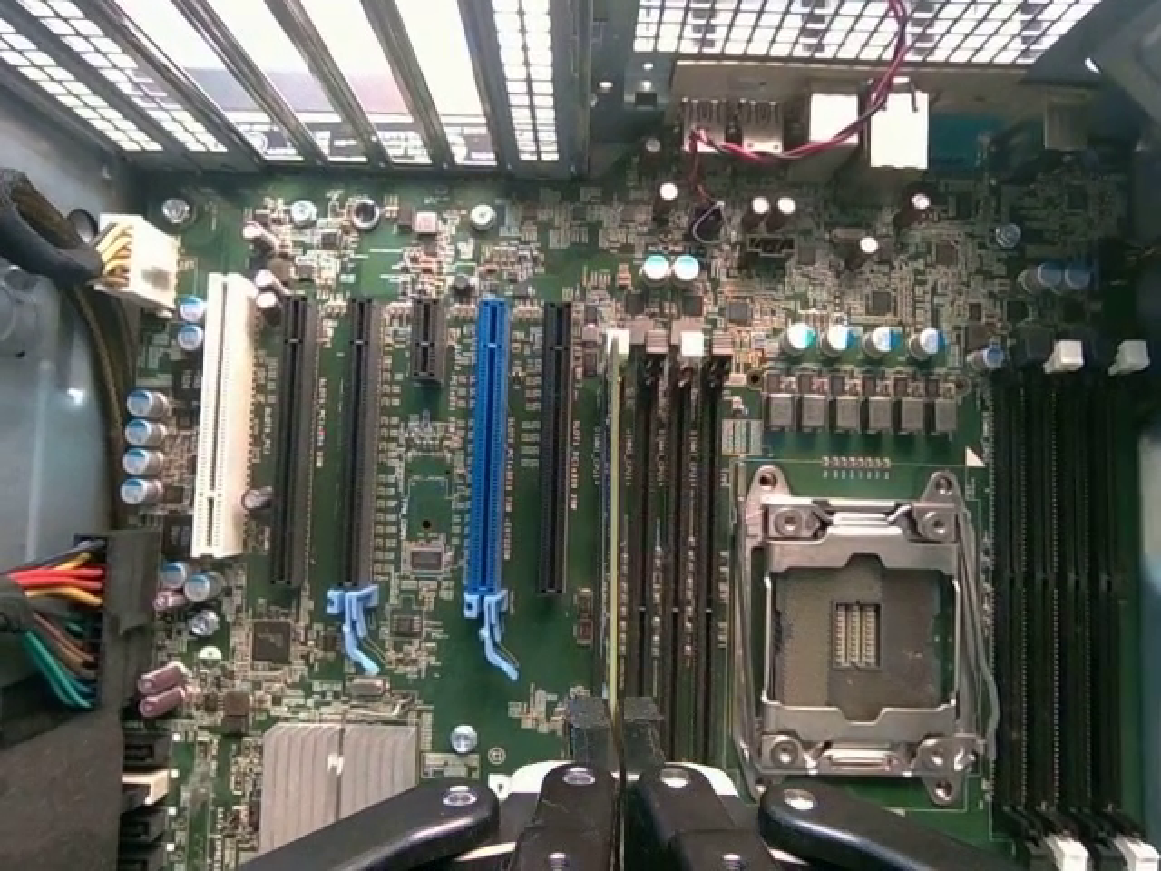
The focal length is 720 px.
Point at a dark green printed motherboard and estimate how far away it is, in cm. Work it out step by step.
Pixel: (550, 412)
Edges: (226, 522), (1062, 500)
Apparent size = sqrt((1062 - 226)**2 + (522 - 500)**2) = 836 px
Real size ~ 26.3 cm
Depth = focal length * real size / apparent size = 720 * 26.3 / 836 = 22.7 cm
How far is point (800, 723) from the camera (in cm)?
21.7
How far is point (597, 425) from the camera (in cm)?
22.8
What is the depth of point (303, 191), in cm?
23.3
